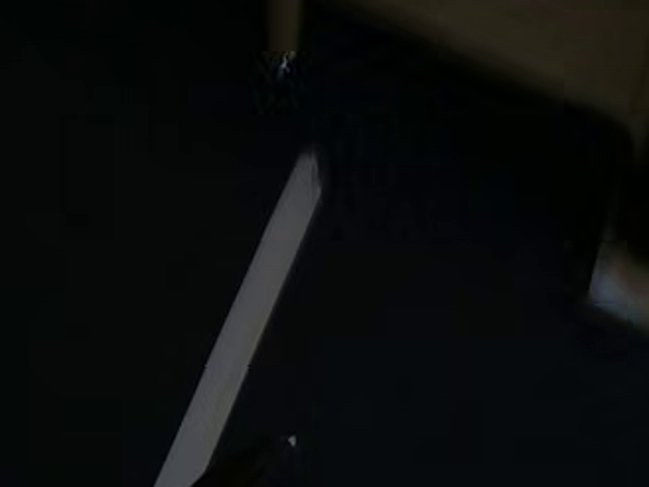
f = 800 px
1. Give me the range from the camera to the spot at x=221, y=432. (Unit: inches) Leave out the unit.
26.5
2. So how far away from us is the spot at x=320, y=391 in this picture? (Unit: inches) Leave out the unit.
27.4
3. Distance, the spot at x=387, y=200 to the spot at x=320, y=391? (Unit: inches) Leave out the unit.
7.9
